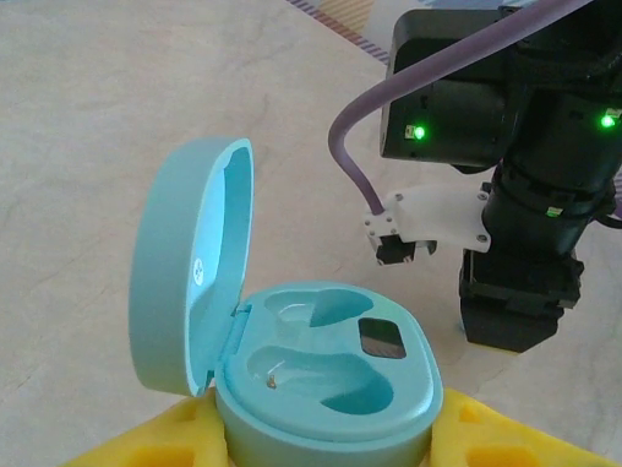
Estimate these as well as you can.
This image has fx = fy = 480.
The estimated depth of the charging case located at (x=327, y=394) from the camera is 81 millimeters.
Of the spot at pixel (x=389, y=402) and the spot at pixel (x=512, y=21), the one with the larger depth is the spot at pixel (x=512, y=21).
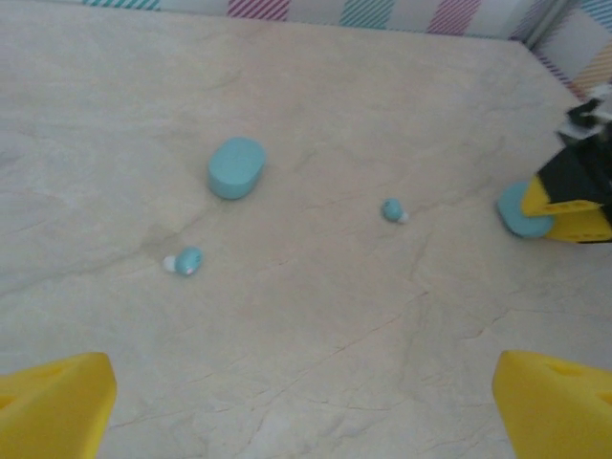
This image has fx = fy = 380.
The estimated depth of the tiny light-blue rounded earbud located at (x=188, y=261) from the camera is 270 millimeters.
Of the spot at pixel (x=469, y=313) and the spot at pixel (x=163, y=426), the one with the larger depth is the spot at pixel (x=469, y=313).
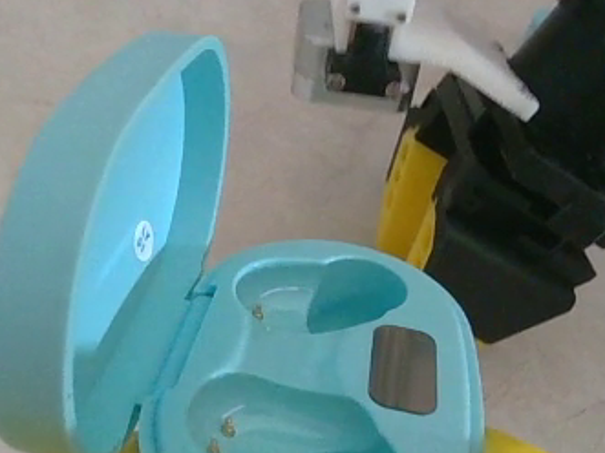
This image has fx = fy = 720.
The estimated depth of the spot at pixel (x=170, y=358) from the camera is 89 millimeters.
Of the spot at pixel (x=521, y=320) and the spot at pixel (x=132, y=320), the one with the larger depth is the spot at pixel (x=521, y=320).
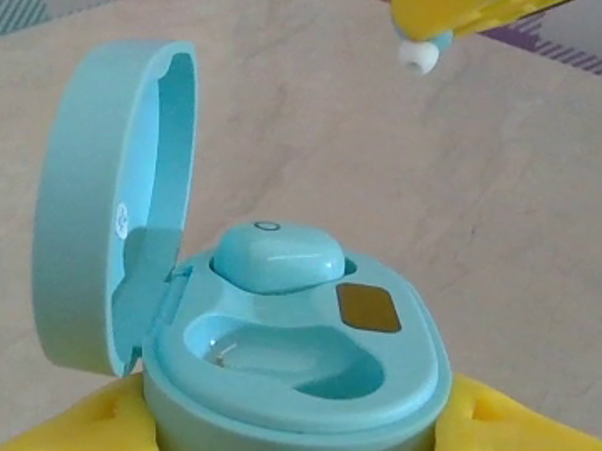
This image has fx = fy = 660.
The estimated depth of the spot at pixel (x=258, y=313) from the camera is 92 millimeters.
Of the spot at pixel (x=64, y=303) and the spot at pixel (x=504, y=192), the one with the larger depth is the spot at pixel (x=504, y=192).
